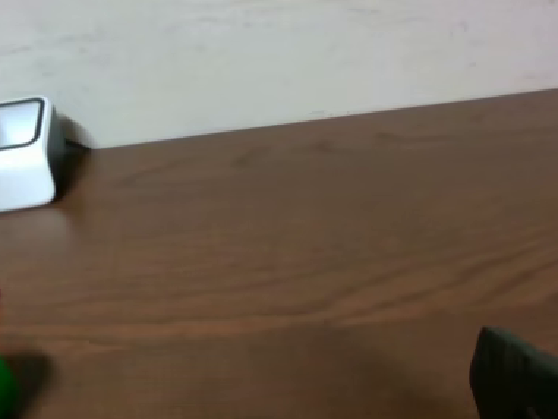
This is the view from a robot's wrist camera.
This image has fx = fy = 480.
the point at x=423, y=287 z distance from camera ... 34.5 centimeters
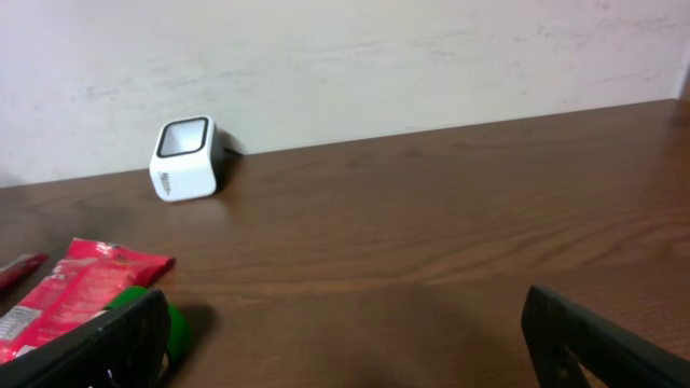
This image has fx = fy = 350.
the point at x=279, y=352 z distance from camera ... 27.4 centimeters
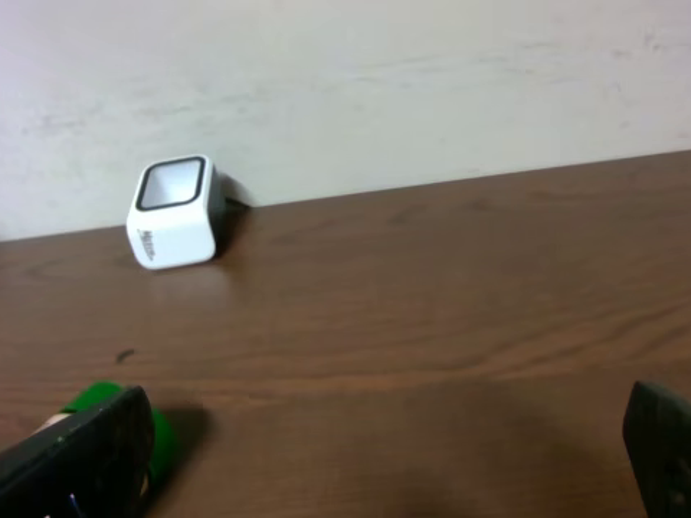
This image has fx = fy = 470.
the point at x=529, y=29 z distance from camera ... 49.8 centimeters
